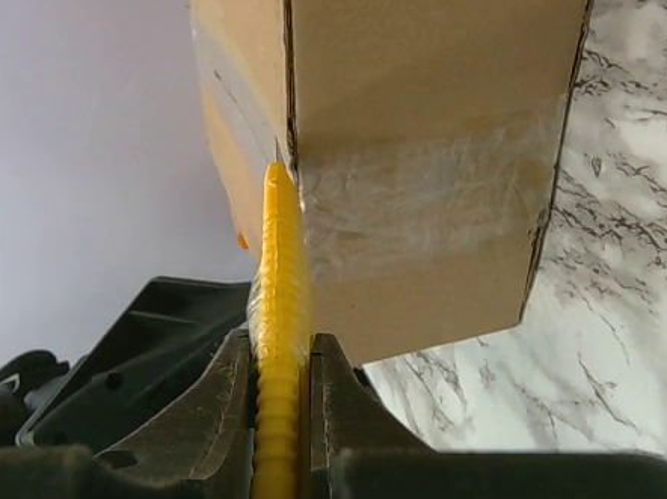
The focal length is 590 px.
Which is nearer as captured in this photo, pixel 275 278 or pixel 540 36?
pixel 275 278

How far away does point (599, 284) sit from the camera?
0.714 feet

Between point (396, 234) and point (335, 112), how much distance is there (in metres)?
0.054

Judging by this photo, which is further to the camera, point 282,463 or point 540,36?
point 540,36

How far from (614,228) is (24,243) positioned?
782 mm

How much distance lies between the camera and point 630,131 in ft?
0.631

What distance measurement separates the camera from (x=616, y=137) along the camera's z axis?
0.198 metres

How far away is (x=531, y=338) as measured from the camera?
26.6 cm

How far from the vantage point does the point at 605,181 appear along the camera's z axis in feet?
0.676

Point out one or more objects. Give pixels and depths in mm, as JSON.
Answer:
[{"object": "yellow utility knife", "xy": [281, 278], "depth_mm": 132}]

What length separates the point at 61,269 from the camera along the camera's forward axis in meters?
0.826

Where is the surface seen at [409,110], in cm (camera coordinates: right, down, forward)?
(2.5, -4.5, 19.5)

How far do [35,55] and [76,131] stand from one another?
0.331ft

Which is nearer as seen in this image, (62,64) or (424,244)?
(424,244)

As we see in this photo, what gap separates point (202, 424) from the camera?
3.44 inches

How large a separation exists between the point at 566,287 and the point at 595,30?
9.5 cm

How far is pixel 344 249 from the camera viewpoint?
0.214m

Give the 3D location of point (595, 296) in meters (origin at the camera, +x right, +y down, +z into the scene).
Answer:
(0.096, 0.017, 0.221)
